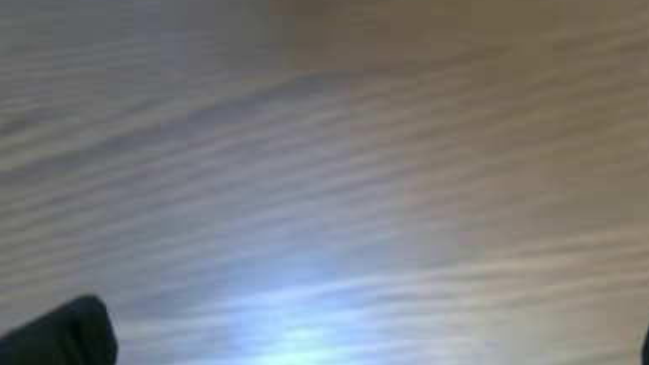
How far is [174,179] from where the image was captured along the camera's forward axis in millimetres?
325

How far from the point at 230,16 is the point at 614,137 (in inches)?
9.41

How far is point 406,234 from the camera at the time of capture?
32.2 centimetres

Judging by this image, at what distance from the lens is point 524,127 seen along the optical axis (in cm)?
32.0

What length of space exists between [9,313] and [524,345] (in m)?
0.295

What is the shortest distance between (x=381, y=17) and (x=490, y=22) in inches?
2.59

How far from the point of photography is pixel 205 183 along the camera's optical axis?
1.064 ft

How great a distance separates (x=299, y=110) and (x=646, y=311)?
241 millimetres

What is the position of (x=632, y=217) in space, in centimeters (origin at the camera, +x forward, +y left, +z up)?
(32.0, -18.7, -2.1)

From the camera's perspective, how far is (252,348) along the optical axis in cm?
32.4

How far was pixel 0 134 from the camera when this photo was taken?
1.068 feet

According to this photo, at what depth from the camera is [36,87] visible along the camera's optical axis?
0.325 m

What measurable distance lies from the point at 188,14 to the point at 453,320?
0.235 metres

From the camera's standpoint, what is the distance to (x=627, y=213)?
12.59 inches

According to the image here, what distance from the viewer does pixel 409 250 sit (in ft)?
1.056

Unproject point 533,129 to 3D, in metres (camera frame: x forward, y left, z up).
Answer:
(0.320, -0.125, 0.032)

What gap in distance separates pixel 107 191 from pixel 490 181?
0.221m

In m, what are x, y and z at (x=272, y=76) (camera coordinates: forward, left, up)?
(0.322, 0.029, 0.061)
